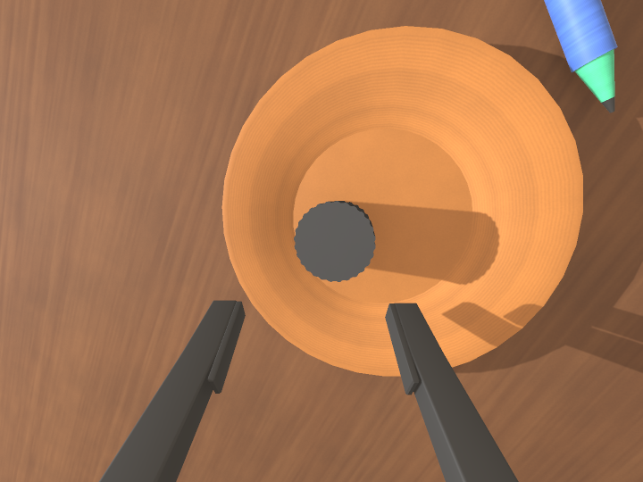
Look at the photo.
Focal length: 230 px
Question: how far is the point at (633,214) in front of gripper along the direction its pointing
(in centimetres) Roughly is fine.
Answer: Around 3 centimetres

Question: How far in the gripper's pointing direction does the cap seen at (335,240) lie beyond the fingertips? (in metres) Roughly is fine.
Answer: Around 0.02 metres

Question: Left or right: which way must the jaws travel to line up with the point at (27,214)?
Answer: Left

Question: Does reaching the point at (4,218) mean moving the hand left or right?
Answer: Left

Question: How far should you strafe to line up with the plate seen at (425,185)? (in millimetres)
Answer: Right: 58 millimetres

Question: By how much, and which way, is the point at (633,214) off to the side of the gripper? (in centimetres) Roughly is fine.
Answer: Right: 15 centimetres

